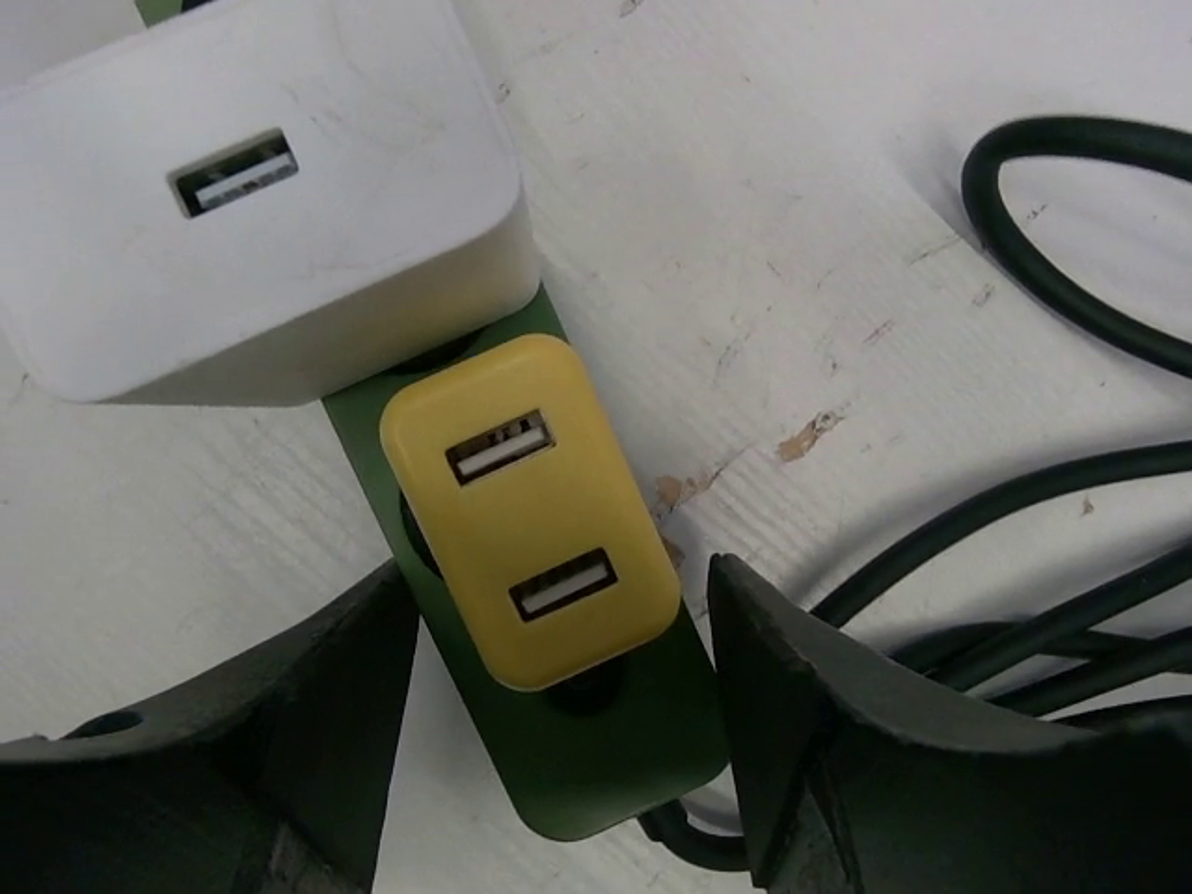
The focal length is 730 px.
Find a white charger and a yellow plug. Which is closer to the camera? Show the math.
White charger: at (263, 194), depth ~ 7.1 cm
Yellow plug: at (503, 451), depth ~ 10.1 cm
Comparison: 7.1 < 10.1
Closer to the camera: white charger
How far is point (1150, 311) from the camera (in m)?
0.163
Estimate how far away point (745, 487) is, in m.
0.162
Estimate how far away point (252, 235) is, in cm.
7.1
